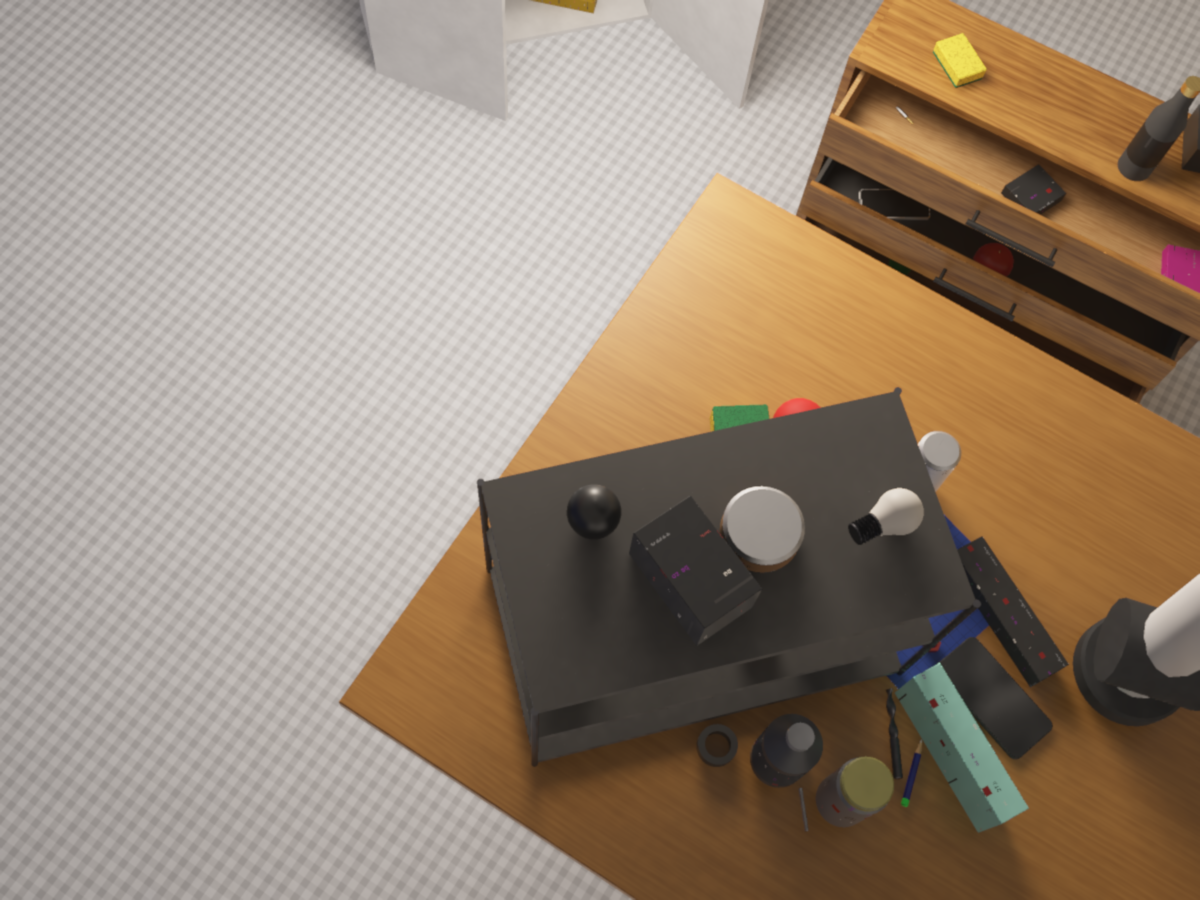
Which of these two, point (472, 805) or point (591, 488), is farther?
point (472, 805)

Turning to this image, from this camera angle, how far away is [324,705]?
254.7 centimetres

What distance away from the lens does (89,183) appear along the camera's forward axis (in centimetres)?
295.9

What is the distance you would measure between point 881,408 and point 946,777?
19.14 inches

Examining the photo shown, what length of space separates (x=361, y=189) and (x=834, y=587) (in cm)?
191.9

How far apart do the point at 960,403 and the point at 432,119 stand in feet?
5.472

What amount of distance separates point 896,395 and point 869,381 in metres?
0.364

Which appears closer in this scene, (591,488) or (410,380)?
(591,488)

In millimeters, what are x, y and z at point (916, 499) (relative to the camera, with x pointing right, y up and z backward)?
(327, -51, -1382)

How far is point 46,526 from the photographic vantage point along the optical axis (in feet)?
8.715

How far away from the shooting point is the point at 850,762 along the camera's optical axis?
58.77 inches

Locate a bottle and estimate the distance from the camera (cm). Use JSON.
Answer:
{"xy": [786, 750], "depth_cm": 150.7}

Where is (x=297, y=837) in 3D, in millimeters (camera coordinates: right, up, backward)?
(-555, -712, -2454)

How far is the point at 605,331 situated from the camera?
1845 millimetres

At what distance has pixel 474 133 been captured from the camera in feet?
10.025

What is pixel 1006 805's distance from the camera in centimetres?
153.6

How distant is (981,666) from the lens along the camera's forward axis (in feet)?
5.510

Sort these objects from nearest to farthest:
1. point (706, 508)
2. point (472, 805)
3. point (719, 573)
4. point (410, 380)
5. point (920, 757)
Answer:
point (719, 573), point (706, 508), point (920, 757), point (472, 805), point (410, 380)
